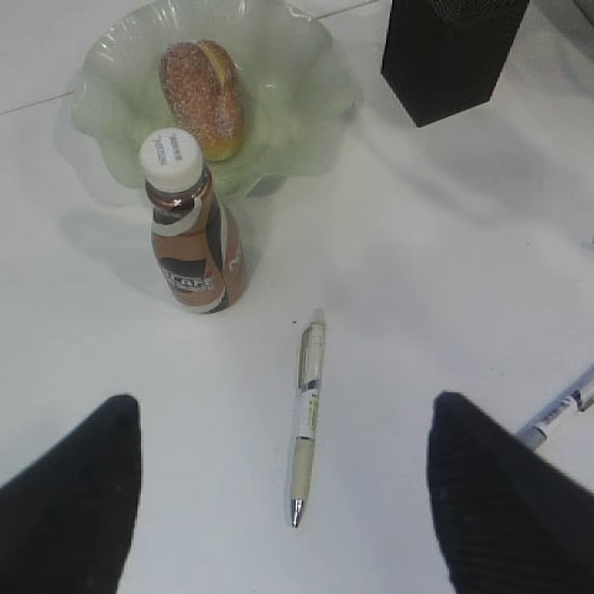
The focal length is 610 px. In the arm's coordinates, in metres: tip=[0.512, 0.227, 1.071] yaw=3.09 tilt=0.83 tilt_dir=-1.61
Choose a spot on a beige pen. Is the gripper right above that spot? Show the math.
Beige pen: at (303, 417)
Spot straight below the gripper: (283, 534)
Gap right in the picture: about 0.013 m
Gap up in the picture: about 0.072 m
Picture right, in the arm's axes = (cos(yaw), sin(yaw)) = (cos(3.09), sin(3.09)) = (-0.999, 0.052)
Picture up, in the arm's axes = (-sin(yaw), cos(yaw)) = (-0.052, -0.999)
Move = gap right * picture right + gap up * picture up = 0.013 * (-0.999, 0.052) + 0.072 * (-0.052, -0.999) = (-0.017, -0.071) m
Goal = tip + move = (0.512, 0.227) + (-0.017, -0.071) = (0.495, 0.156) m
Length of the move = sqrt((-0.017)^2 + (-0.071)^2) = 0.073 m
Lined up (within 0.02 m)? 0.073 >= 0.02, so no
